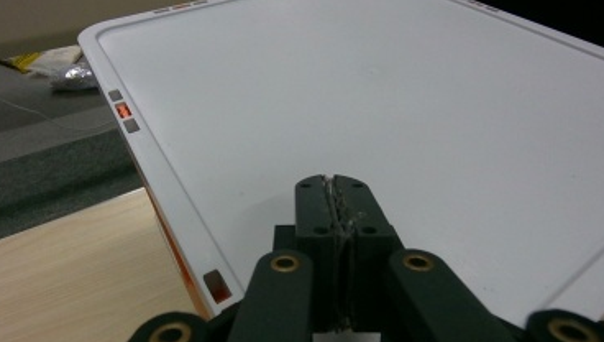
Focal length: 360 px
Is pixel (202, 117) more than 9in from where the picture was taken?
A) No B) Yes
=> A
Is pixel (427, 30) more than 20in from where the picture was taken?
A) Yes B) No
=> B
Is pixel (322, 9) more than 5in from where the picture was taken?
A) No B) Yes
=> B
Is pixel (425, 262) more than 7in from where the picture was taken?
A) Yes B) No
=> B
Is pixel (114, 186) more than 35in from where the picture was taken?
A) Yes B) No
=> A
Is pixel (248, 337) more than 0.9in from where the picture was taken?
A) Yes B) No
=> A
